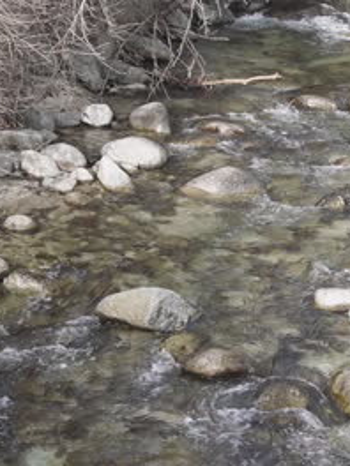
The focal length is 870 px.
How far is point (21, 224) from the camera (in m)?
6.289
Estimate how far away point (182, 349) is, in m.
4.934
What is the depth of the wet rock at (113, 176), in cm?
722.1
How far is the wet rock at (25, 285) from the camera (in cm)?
550.0
